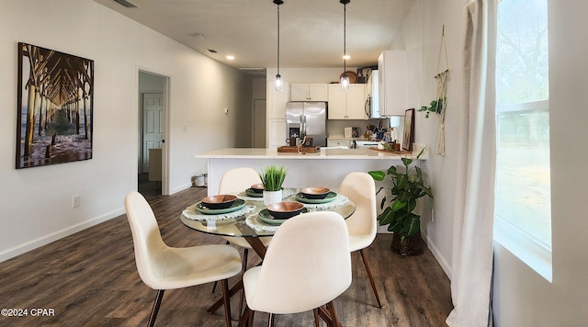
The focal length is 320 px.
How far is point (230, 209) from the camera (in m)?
1.697
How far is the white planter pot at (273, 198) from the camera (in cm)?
182.7
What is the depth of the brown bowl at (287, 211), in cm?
161.0
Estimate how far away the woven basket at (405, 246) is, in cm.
291.0
